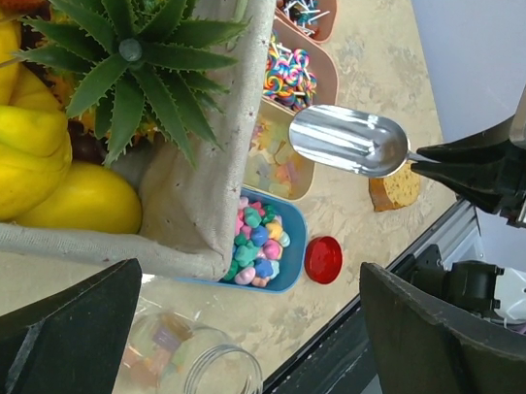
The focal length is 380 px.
Measured at the fingertips, my distance to the red lid is 389 millimetres.
Depth-wise, along the approach, the shiny metal scoop lies in front of the fingers by 194 millimetres.
Ignoring sideways offset, the blue tray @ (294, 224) is ahead of the fingertips along the approach axis by 203 millimetres.
To be in line with the blue tray, the fingertips should slide 40 millimetres right.
